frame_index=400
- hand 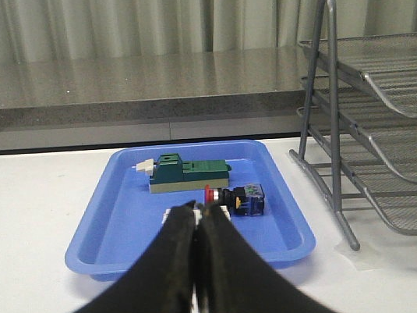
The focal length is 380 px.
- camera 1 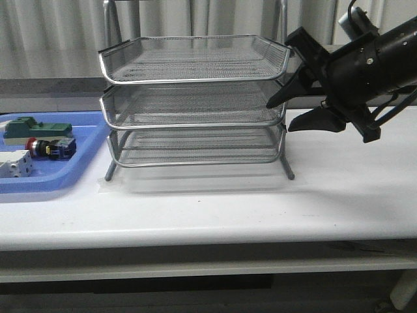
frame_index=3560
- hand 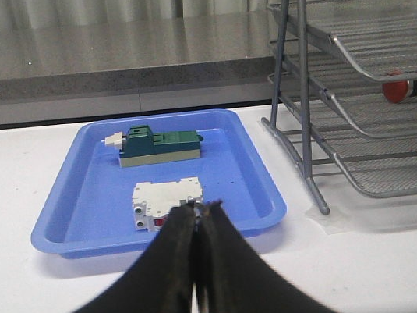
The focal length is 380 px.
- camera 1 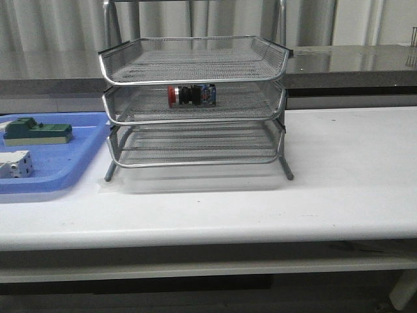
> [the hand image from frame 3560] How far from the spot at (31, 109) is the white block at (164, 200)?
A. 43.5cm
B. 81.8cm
A.
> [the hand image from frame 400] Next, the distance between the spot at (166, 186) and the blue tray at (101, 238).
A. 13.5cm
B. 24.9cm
A.
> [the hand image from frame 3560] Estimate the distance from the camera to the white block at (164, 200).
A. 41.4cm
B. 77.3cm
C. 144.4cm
A.
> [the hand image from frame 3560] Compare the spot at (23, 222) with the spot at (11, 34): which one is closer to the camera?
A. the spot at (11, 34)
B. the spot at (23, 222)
B.
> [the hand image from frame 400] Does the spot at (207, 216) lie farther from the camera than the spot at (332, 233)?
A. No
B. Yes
A.
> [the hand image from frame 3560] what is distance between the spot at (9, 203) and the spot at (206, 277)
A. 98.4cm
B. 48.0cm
B.
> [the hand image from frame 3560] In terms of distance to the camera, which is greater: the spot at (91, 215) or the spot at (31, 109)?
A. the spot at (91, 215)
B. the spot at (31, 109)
B.
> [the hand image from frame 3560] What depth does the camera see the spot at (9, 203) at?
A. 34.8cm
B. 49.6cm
B.
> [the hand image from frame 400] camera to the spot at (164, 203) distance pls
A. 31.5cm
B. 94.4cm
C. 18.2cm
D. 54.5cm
D.
